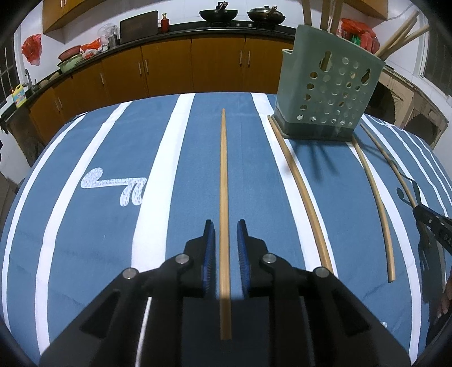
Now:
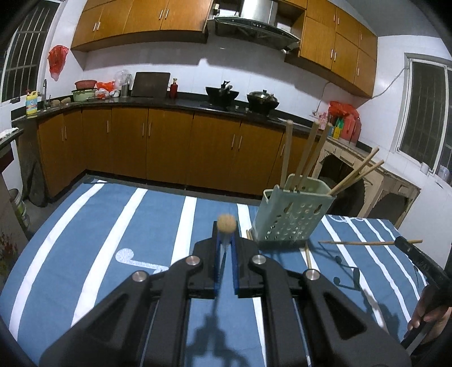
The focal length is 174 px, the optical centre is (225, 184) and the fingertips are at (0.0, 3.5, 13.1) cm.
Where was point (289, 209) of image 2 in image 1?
[327, 65]
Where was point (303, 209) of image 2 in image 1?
[346, 68]
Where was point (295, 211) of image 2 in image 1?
[336, 70]
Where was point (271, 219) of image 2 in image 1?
[303, 82]
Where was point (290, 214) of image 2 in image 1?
[330, 76]
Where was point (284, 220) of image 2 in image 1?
[322, 85]
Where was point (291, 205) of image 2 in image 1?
[330, 59]
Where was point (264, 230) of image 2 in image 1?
[295, 106]
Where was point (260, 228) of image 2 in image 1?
[288, 104]
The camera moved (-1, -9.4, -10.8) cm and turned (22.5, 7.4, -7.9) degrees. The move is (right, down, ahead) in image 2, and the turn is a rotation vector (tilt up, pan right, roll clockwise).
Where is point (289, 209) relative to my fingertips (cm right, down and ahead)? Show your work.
In image 1: (327, 65)
Lens distortion: too large to triangulate
Depth by eye ≈ 28.3 cm
Right of the camera ≈ 10.9 cm
Down from the camera ≈ 4.4 cm
Offset = (right, down, depth) − fingertips = (10.9, 4.4, 28.3) − (0.0, 3.5, 13.1) = (10.9, 0.9, 15.2) cm
Between the fingers? no
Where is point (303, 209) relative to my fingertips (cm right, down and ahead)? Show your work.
In image 1: (346, 68)
Lens distortion: too large to triangulate
Depth by eye ≈ 28.5 cm
Right of the camera ≈ 13.8 cm
Down from the camera ≈ 4.4 cm
Offset = (right, down, depth) − fingertips = (13.8, 4.4, 28.5) − (0.0, 3.5, 13.1) = (13.8, 0.9, 15.4) cm
Between the fingers? no
